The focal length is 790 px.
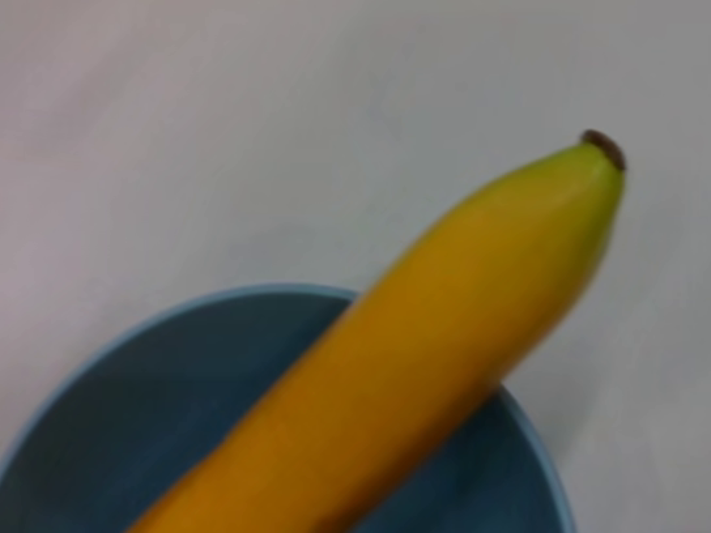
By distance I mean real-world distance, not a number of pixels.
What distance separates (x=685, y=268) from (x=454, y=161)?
95mm

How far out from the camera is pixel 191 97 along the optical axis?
14.25 inches

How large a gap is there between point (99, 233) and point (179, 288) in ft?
0.161

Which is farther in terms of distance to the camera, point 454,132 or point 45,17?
point 45,17

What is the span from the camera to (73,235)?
0.334m

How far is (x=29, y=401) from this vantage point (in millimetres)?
298

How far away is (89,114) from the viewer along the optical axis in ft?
1.209

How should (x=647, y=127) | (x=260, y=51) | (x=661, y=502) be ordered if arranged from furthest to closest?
1. (x=260, y=51)
2. (x=647, y=127)
3. (x=661, y=502)

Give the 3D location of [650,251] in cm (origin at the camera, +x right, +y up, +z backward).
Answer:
(10.4, 0.5, -28.4)

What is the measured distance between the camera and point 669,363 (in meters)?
0.263

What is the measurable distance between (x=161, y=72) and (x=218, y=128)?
0.050 metres

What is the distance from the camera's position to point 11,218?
34.5 cm

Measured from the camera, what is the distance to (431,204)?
1.016ft

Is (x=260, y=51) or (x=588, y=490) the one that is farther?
(x=260, y=51)

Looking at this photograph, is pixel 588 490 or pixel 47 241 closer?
pixel 588 490

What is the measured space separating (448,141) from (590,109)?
5.7 cm

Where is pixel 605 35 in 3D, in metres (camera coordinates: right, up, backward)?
(0.105, 0.097, -0.336)

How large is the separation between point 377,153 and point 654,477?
16.0cm

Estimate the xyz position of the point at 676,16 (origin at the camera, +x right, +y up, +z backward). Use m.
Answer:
(0.134, 0.105, -0.335)

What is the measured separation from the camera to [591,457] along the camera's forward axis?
25.2 cm

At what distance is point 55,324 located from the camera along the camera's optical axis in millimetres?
313

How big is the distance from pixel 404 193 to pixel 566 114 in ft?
0.239

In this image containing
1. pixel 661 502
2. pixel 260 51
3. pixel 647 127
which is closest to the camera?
pixel 661 502
